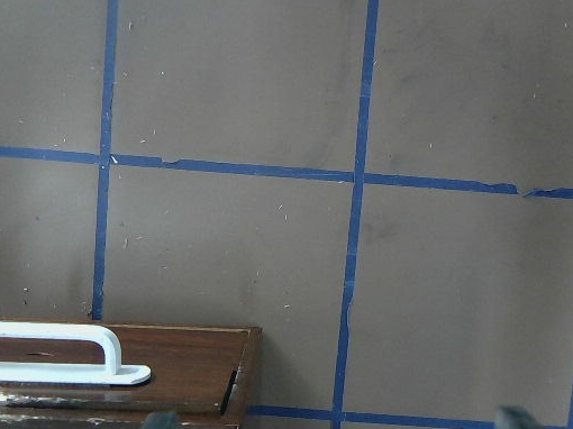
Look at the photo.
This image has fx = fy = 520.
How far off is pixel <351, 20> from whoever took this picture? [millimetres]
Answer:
roughly 492 mm
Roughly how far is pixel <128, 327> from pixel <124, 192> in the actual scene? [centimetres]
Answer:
roughly 13.0 cm
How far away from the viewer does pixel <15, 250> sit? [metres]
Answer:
roughly 0.506 m
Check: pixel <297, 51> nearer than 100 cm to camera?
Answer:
yes
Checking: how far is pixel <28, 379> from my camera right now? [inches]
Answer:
roughly 14.1 in
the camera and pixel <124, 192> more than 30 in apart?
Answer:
no
